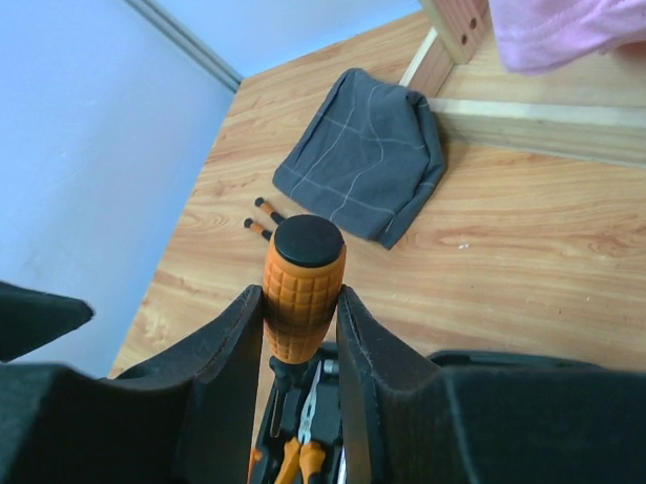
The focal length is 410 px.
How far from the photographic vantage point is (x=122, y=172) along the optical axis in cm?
75.6

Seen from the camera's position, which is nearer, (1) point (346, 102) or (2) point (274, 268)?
(2) point (274, 268)

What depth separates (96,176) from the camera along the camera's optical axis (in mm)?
724

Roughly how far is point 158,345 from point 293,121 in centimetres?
41.7

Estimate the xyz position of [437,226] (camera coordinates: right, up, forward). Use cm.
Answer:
(11.2, 1.5, 40.0)

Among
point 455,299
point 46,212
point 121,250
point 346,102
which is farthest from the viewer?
point 121,250

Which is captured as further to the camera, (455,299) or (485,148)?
(485,148)

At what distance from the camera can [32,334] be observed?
0.248 meters

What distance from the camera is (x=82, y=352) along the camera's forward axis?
72.3cm

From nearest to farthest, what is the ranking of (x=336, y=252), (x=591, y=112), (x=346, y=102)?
1. (x=336, y=252)
2. (x=591, y=112)
3. (x=346, y=102)

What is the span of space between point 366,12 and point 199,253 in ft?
1.514

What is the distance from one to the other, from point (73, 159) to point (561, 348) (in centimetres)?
76.1

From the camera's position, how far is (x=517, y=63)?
204 millimetres

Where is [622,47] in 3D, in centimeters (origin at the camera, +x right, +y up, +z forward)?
(25.6, 16.6, 34.9)

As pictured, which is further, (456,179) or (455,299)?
(456,179)

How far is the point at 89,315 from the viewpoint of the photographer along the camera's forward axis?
250mm

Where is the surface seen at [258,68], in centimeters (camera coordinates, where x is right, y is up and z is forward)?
(-13.2, 35.8, 84.1)

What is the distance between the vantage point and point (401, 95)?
0.369m

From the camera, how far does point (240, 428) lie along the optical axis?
90 mm

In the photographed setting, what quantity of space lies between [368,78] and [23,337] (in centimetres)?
40.6

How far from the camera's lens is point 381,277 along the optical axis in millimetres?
417

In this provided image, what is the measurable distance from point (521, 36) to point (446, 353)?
8.41 inches

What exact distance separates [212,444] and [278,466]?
349 mm
